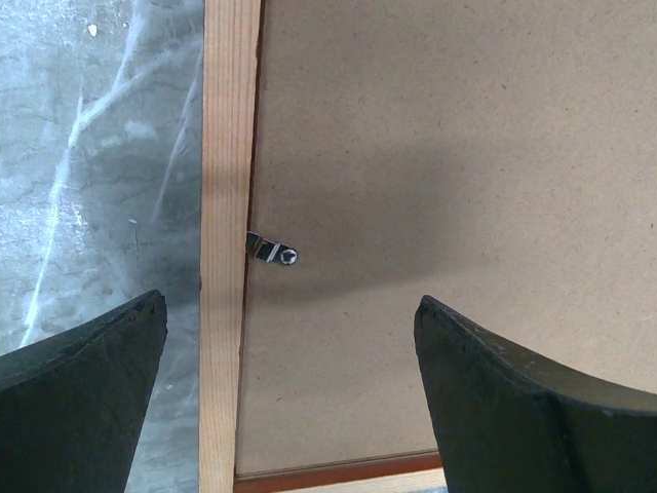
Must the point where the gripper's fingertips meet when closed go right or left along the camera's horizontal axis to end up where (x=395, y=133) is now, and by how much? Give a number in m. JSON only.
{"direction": "right", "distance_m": 0.037}

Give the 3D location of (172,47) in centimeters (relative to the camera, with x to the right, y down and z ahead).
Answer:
(-4.6, -5.9, 12.8)

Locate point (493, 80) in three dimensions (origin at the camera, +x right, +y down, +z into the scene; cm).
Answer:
(5.9, -5.9, 16.1)

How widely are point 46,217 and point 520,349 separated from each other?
142 mm

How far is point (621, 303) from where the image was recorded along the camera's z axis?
0.744 feet

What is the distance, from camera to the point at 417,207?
0.570 feet

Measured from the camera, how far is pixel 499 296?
20.3 cm

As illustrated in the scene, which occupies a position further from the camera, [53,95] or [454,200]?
[454,200]

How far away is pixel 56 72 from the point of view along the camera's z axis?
123 millimetres

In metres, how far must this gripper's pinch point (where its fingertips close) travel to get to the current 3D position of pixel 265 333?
0.037

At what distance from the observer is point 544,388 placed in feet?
0.244

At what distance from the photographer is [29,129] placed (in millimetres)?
126

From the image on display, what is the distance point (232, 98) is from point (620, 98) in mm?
151

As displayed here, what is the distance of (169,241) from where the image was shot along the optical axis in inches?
6.01

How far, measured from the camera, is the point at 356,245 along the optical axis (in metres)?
0.174

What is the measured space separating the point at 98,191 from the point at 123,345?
5.6 centimetres

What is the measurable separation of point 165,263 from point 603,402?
134 millimetres

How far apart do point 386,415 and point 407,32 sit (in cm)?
16.8

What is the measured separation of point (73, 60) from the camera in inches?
4.82

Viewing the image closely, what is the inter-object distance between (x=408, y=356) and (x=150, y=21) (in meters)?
0.165

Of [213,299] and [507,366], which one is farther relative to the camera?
[213,299]

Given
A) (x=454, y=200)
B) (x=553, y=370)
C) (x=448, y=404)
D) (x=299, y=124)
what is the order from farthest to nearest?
(x=454, y=200) > (x=299, y=124) > (x=448, y=404) > (x=553, y=370)

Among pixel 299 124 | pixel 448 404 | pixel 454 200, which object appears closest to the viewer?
pixel 448 404

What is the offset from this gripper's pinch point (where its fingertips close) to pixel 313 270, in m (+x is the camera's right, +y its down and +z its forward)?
(0.007, -0.009, 0.024)

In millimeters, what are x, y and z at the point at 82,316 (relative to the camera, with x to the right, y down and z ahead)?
(-89, 25, 155)

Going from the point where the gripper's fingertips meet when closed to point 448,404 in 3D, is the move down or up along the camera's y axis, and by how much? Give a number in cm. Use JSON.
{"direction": "down", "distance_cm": 2.2}

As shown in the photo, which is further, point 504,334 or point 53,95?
point 504,334
